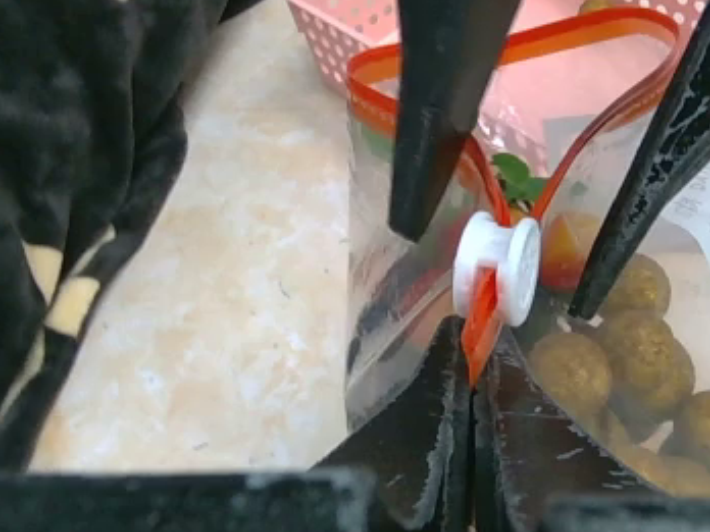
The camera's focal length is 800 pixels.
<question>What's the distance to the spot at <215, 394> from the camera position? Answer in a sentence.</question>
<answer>Looking through the camera, the spot at <215, 394> is about 45.4 centimeters away.</answer>
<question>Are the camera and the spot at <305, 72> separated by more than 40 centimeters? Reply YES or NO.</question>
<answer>YES</answer>
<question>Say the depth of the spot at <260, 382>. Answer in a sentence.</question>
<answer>In this image, the depth of the spot at <260, 382> is roughly 45.2 centimeters.</answer>
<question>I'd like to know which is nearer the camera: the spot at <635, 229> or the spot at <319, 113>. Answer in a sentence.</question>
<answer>In the depth comparison of the spot at <635, 229> and the spot at <319, 113>, the closer one is the spot at <635, 229>.</answer>
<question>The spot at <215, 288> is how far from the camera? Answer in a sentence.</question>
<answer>The estimated depth of the spot at <215, 288> from the camera is 50.0 centimeters.</answer>
